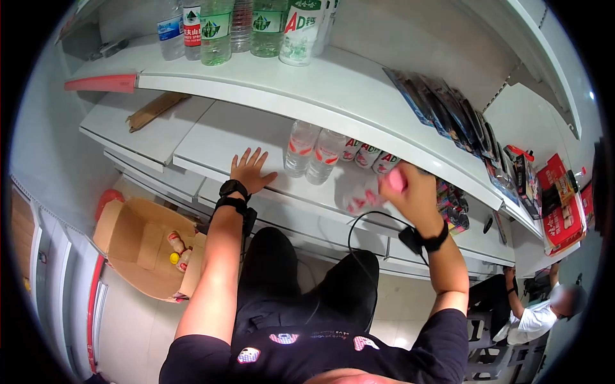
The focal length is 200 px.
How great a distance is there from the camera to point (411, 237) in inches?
13.85

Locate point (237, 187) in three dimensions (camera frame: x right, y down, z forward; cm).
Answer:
(-15.5, -0.1, 41.1)

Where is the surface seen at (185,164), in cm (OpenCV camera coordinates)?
(-38.1, -7.1, 51.8)

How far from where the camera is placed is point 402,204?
30.6cm

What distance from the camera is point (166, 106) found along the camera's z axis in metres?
0.56

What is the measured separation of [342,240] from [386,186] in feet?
1.78

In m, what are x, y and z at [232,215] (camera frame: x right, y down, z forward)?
(-0.150, 0.056, 0.364)

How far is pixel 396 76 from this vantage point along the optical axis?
39.7cm

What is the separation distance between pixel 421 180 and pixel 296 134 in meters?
0.29

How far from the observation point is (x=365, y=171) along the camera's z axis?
2.113 ft

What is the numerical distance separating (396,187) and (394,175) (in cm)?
2.1

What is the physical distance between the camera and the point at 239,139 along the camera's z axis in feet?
1.92

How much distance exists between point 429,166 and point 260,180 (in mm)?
396

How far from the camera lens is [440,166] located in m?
0.28

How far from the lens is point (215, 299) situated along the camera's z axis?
239mm

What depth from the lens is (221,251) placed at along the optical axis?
0.30 metres
